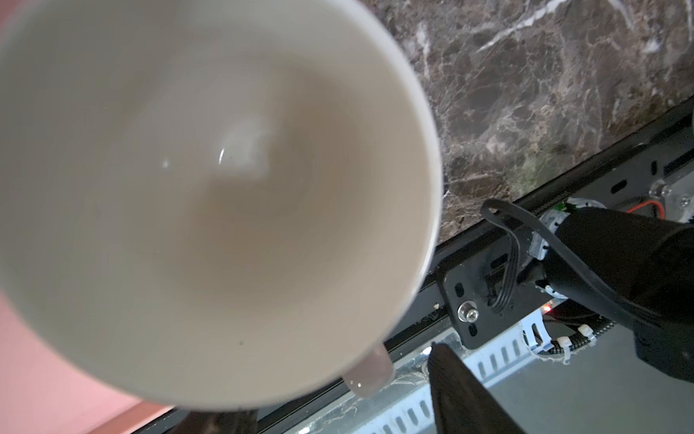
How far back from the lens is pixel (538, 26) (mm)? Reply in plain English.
Seen from the camera, pixel (538, 26) lies at a depth of 169 mm.
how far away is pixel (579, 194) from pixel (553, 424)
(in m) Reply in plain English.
The 3D distance between pixel (553, 424) and pixel (579, 194) comes to 0.213 m.
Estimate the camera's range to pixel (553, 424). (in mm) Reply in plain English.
In this image, the depth of pixel (553, 424) is roughly 258 mm.
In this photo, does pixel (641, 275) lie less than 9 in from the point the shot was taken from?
Yes.
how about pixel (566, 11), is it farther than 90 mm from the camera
Yes.
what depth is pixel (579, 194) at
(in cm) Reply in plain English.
The camera is separated from pixel (579, 194) by 19.4 cm.
